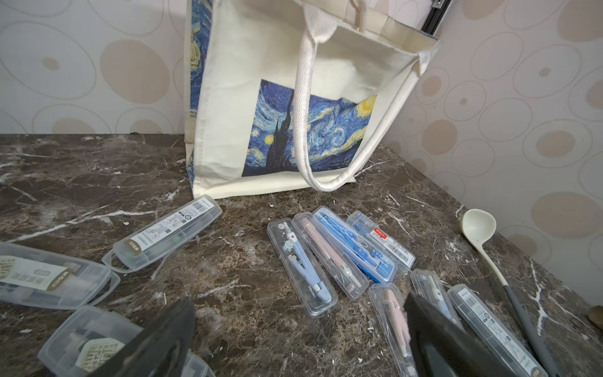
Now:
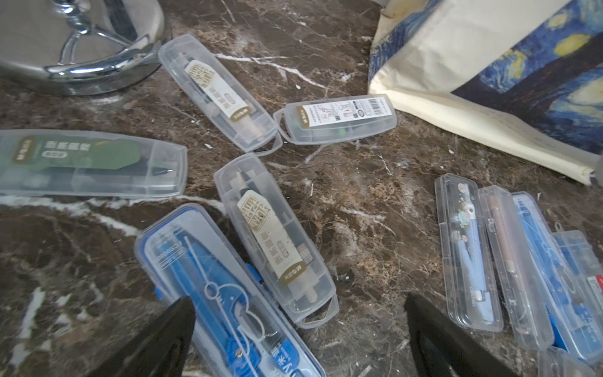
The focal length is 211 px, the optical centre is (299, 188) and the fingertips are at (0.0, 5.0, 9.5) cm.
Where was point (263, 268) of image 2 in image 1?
out of view
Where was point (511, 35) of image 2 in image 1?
[242, 143]
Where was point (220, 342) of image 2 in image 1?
out of view
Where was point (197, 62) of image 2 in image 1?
out of view
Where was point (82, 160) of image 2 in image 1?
out of view
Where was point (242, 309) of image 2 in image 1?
out of view
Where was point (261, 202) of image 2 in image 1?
[105, 343]
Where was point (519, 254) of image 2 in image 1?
[330, 244]
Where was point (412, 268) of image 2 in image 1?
[272, 302]
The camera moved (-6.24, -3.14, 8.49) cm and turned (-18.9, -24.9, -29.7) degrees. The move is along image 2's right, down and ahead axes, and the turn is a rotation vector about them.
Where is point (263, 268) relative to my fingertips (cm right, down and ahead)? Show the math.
Same point in image 1: out of view, so can't triangulate
Depth by eye ≈ 15.5 cm
Right of the camera ≈ -2.6 cm
Down from the camera ≈ 5.5 cm
From the fingertips = (right, down, depth) - fingertips = (-2.6, 5.5, 15.5) - (0.0, 5.0, 9.5) = (-2.6, 0.5, 6.0) cm
Between the fingers? no
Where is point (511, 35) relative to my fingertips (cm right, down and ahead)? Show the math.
Same point in image 1: (242, 143)
Lens distortion: small
With the camera's turn undone = (242, 143) rotated by (18.9, 24.9, 29.7) degrees = (386, 62)
Parallax in x = 386 - 511 = -125 px
Pixels from centre = 386 - 299 = 87 px
Depth = (focal length × move right - pixels from centre × move ahead) / parallax = (211 × (-6.24) - 87 × 8.49) / (-125) = (-1316.64 - 738.63) / (-125) = -2055.27 / (-125) = 16.4 cm
Right of the camera ≈ 16.6 cm
Down from the camera ≈ -11.1 cm
From the fingertips = (right, down, depth) - fingertips = (16.6, -11.1, 16.4) - (0.0, 5.0, 9.5) = (16.6, -16.1, 6.9) cm
Between the fingers? no
